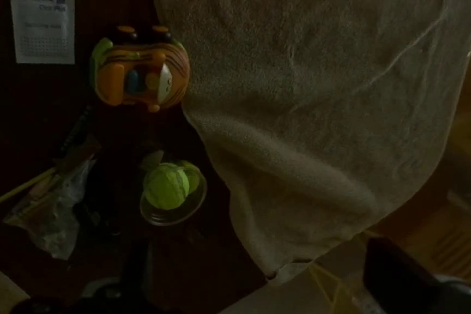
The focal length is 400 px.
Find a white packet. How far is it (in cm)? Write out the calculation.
Location: (43, 17)
Endpoints: (13, 32), (73, 32)
Apparent size = 73 - 13 = 60 px
Actual size ≈ 6.2 cm
Depth = focal length · actual size / apparent size = 400 · 6.2 / 60 = 41.3 cm
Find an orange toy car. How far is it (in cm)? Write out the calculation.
Location: (140, 66)
Endpoints: (90, 68), (189, 68)
Apparent size = 189 - 90 = 99 px
Actual size ≈ 11.7 cm
Depth = focal length · actual size / apparent size = 400 · 11.7 / 99 = 47.3 cm
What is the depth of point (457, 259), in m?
1.640
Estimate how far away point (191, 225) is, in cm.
74.2
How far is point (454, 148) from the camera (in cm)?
158.2
